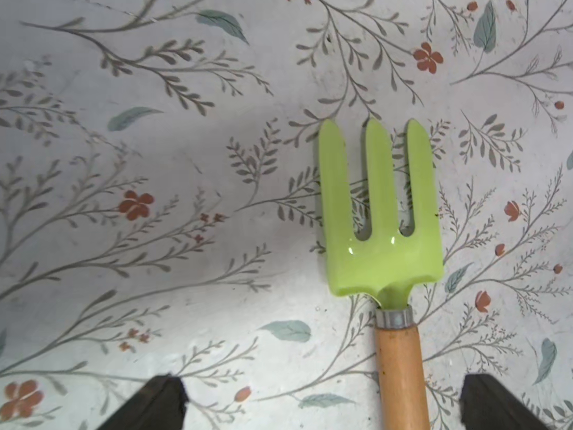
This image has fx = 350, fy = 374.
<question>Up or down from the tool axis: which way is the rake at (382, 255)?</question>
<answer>down</answer>
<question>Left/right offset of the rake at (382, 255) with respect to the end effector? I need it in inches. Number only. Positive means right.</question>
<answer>1.1</answer>
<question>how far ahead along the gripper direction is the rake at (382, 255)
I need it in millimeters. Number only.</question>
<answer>91</answer>
